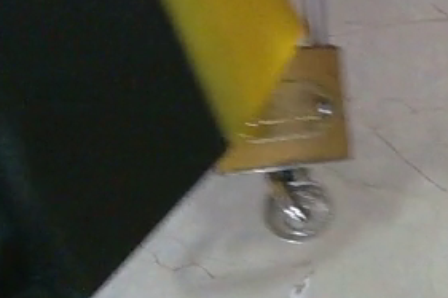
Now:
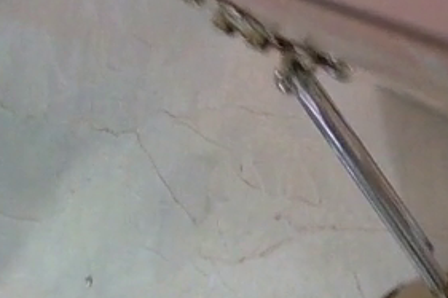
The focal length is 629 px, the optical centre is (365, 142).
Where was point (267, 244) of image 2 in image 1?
hidden
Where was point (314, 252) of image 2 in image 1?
hidden
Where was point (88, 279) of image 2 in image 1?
hidden
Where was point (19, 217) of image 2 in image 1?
hidden
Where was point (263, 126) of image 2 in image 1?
out of view
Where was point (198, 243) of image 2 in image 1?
hidden
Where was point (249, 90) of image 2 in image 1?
out of view
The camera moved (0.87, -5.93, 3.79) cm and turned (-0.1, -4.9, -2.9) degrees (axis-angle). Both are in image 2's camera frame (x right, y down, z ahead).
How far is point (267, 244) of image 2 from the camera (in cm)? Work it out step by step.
Same point in image 1: hidden, so can't triangulate
Estimated depth ≈ 19.0 cm
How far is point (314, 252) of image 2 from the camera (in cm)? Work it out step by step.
Same point in image 1: hidden, so can't triangulate
Estimated depth ≈ 17.8 cm
